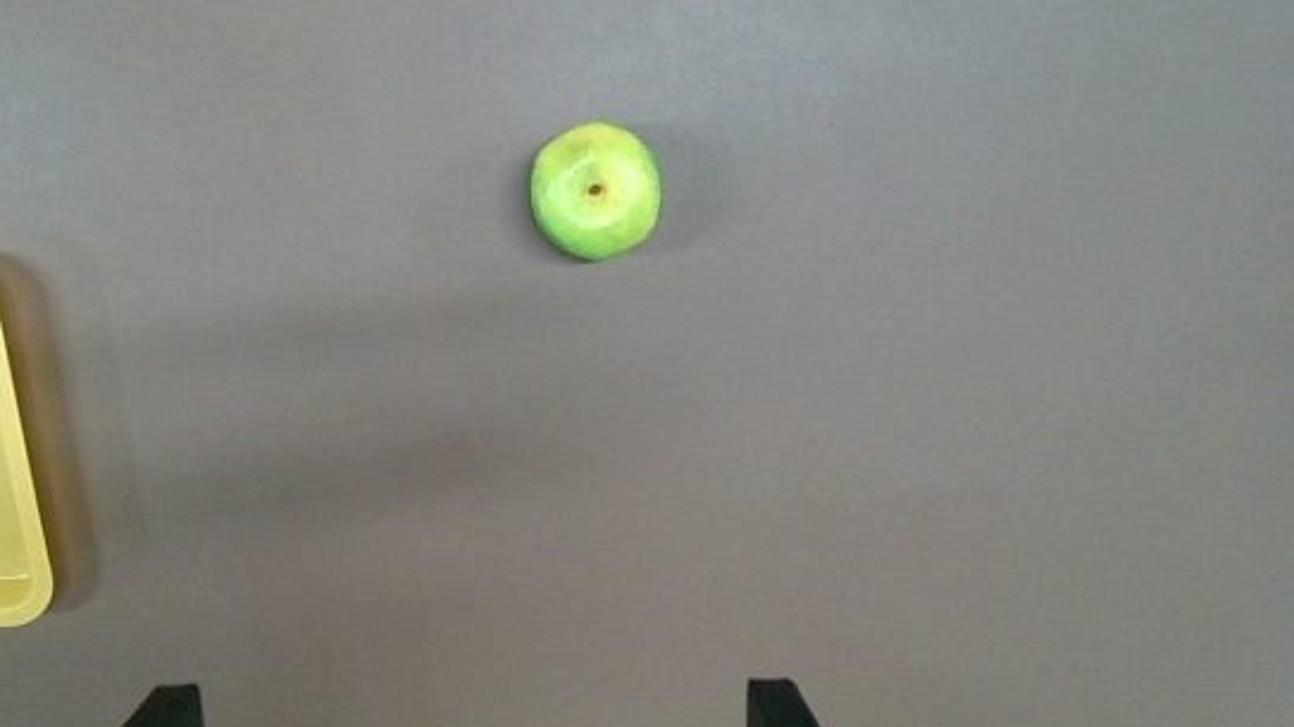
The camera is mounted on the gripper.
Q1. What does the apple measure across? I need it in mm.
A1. 76 millimeters

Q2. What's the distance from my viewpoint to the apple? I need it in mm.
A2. 530 millimeters

